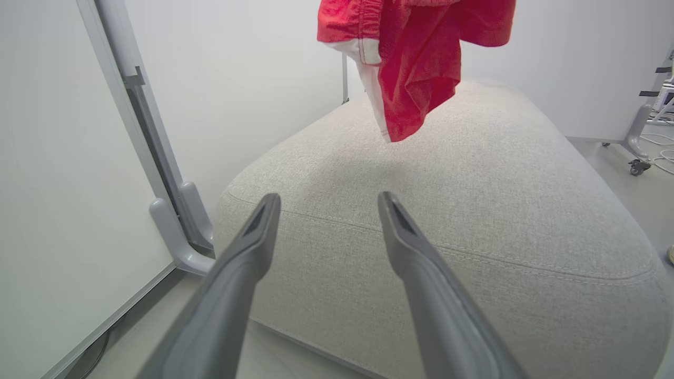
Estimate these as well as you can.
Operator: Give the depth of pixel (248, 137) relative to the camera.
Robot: approx. 79 cm
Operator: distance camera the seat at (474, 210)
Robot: approx. 27 cm
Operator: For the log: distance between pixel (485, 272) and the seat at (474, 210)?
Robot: approx. 6 cm
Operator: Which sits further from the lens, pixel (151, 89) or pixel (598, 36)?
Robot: pixel (598, 36)
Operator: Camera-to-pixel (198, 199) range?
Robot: approx. 64 cm
